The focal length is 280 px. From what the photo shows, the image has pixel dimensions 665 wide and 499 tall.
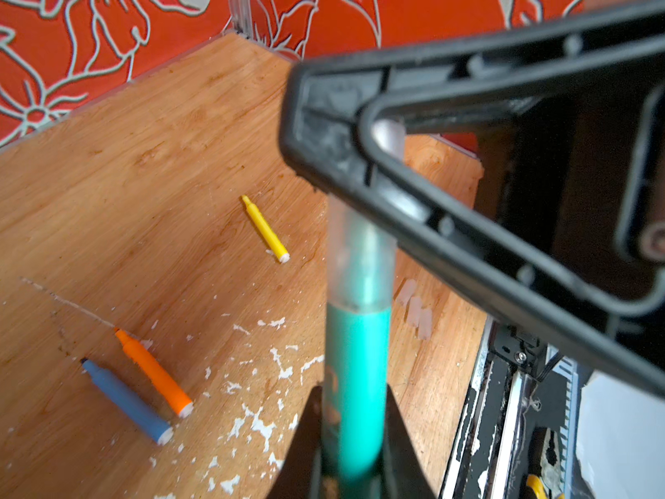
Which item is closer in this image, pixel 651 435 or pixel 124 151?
pixel 651 435

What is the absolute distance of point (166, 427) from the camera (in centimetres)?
28.6

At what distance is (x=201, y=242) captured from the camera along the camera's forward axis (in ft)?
1.282

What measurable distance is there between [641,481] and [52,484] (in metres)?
0.604

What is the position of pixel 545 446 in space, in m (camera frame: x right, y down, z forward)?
(0.233, 0.201, 0.303)

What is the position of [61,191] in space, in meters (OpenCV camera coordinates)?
(-0.375, -0.077, 0.403)

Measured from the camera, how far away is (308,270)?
0.388m

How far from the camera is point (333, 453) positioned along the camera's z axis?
0.219 feet

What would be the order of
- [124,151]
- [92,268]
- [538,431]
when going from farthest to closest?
[124,151] > [92,268] > [538,431]

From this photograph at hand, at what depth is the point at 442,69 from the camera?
4.5 centimetres

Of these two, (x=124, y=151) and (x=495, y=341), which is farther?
(x=124, y=151)

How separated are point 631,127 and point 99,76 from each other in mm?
705

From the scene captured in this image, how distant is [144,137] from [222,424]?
42.4cm

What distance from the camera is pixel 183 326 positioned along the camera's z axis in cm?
33.9

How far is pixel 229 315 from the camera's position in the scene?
1.149ft

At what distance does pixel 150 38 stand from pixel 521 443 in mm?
846

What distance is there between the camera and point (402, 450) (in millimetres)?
61

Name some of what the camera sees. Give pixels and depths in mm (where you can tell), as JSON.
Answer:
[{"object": "wooden desk", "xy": [111, 207], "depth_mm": 400}, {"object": "yellow felt-tip pen", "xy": [264, 229], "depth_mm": 396}, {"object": "teal green felt-tip pen", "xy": [358, 379]}, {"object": "clear plastic pen cap", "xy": [363, 259]}]
